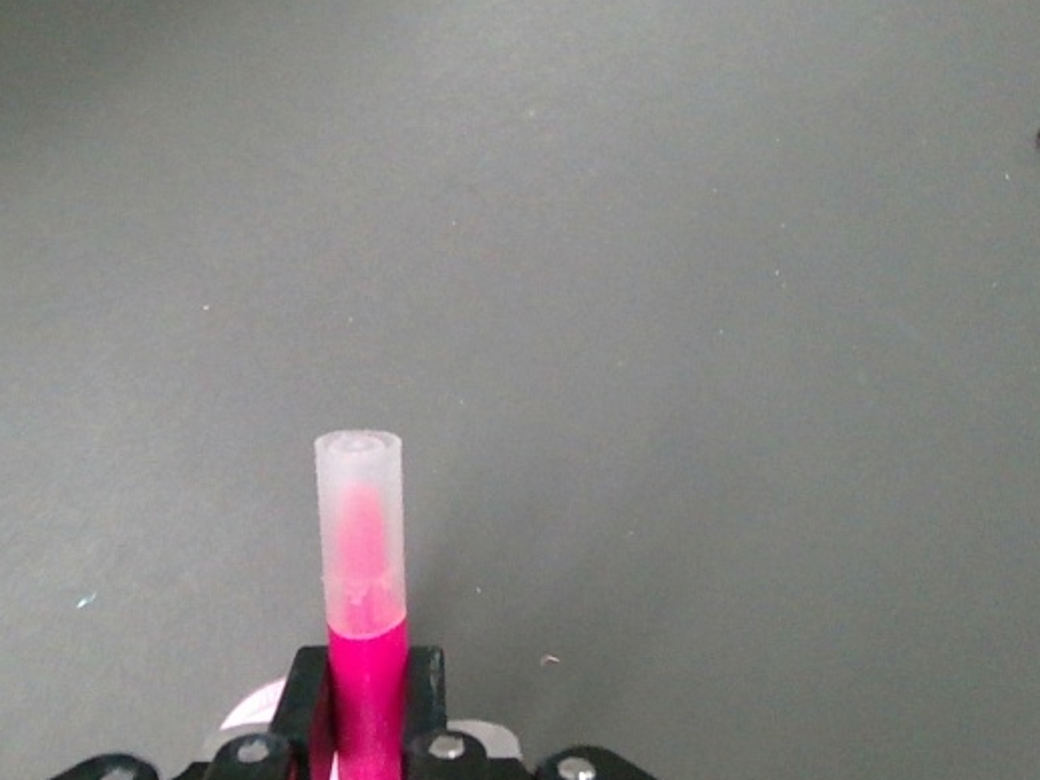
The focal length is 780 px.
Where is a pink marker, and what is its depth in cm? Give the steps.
Pixel: (359, 463)
Opposite edges: (332, 670), (402, 666)
Apparent size = sqrt((402 - 332)^2 + (670 - 666)^2) = 70 px
True size: about 1.3 cm
Distance = focal length * true size / apparent size = 780 * 1.3 / 70 = 14.5 cm
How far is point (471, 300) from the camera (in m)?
0.38
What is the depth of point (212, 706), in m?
0.32
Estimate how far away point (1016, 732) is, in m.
0.39
